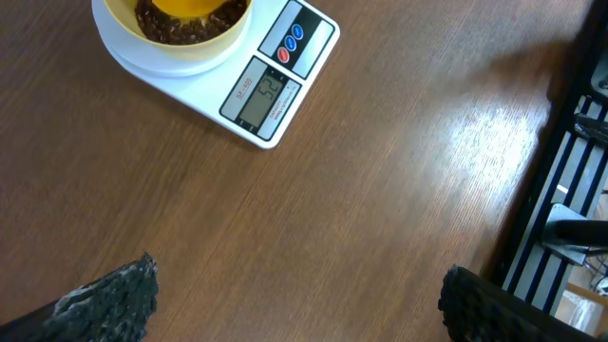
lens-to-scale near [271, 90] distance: 0.301 m
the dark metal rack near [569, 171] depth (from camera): 0.331 m
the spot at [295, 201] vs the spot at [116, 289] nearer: the spot at [116, 289]
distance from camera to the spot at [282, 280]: 0.298 m
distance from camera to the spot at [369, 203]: 0.315 m
